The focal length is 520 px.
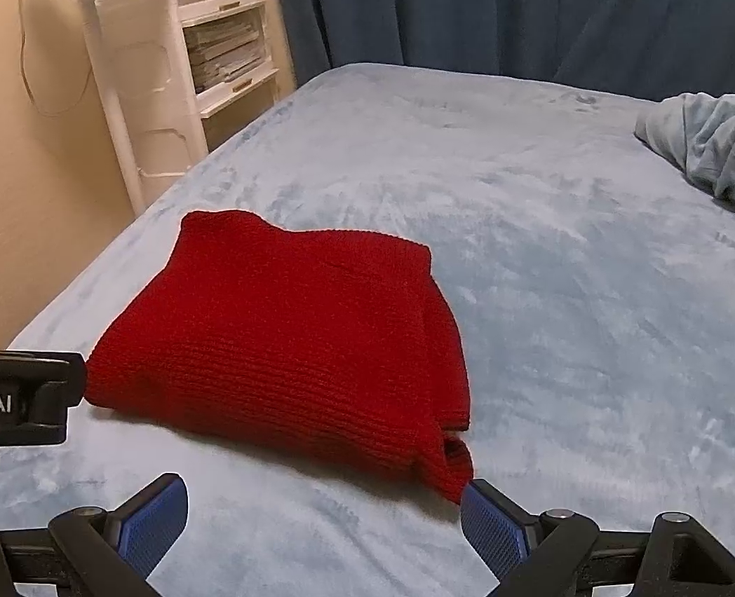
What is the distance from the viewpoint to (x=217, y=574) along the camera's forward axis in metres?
0.314

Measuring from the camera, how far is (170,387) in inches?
15.29

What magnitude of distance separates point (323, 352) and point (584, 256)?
40.2 centimetres

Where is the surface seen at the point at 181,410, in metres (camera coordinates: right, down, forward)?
(-0.148, 0.088, 0.393)

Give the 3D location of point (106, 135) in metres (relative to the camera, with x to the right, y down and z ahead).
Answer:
(-0.657, -0.439, 1.188)

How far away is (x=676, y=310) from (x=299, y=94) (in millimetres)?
1019

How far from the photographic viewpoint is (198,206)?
74.8 cm

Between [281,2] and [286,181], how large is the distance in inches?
35.89

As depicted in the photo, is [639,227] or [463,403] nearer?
[463,403]

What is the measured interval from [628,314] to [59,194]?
1170 mm

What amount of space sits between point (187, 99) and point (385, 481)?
41.70 inches

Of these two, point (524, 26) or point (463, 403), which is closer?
point (463, 403)

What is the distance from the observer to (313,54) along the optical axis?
1.464m

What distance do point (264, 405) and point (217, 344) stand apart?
0.063 metres

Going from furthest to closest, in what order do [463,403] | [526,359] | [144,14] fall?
1. [144,14]
2. [526,359]
3. [463,403]

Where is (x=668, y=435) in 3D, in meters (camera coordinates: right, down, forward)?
(0.271, 0.113, 0.400)

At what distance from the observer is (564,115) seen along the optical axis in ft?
3.592

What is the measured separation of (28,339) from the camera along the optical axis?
1.732 feet

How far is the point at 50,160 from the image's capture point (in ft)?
3.333

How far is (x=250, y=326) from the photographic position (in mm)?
403

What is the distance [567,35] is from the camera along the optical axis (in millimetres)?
1245

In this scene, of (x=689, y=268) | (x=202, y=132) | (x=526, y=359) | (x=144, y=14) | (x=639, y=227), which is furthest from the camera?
(x=202, y=132)
